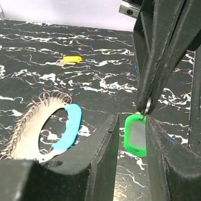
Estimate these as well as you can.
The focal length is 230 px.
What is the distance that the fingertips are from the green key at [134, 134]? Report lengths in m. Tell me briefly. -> Right now, the green key at [134, 134] is 0.014 m from the gripper tips.
